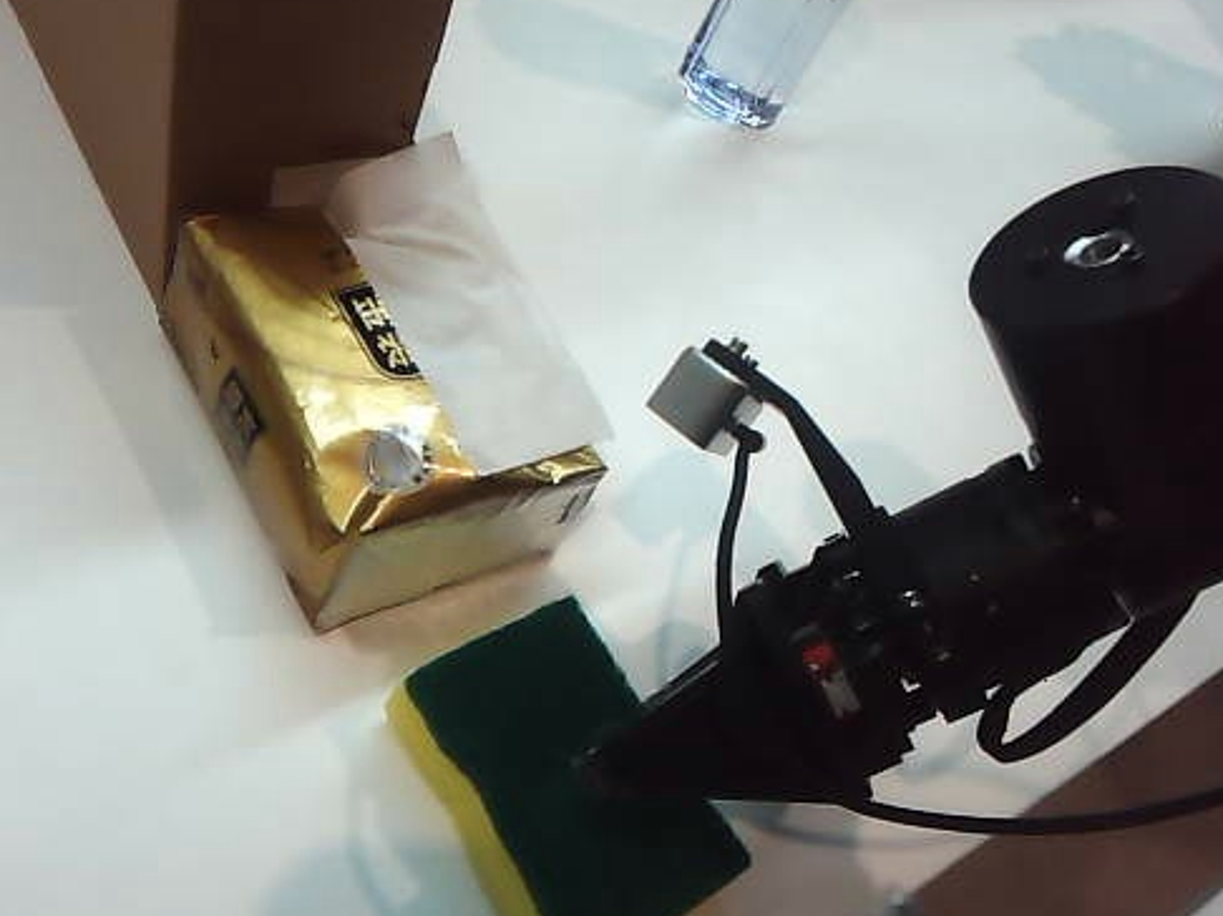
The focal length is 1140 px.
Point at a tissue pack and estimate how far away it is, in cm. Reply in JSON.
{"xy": [373, 504], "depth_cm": 34.2}
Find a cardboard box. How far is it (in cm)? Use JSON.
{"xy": [227, 31], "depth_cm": 33.5}
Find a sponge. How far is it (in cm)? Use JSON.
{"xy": [585, 874], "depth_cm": 33.2}
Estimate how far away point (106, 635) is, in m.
0.352
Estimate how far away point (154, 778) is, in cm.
33.3
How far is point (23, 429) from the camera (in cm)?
38.1
